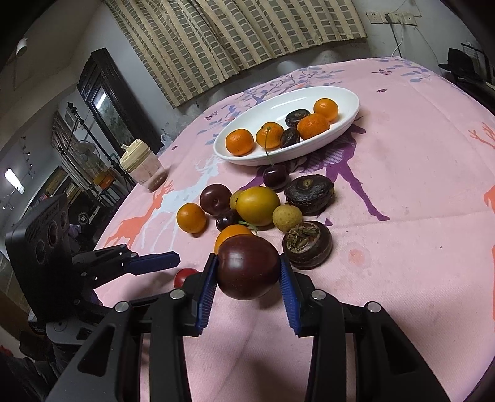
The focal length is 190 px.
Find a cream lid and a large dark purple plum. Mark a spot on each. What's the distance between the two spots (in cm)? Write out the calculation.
Cream lid: pixel (135, 152), depth ≈ 36.3 cm
Large dark purple plum: pixel (247, 270), depth ≈ 9.9 cm
Offset in the image plane ≈ 30.2 cm
Depth offset = 36.3 − 9.9 = 26.4 cm
Straight-line distance = √(offset in the image plane² + depth offset²) = √(30.2² + 26.4²) = 40.1 cm
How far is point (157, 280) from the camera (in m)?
0.20
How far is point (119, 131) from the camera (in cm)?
140.2
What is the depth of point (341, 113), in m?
0.25
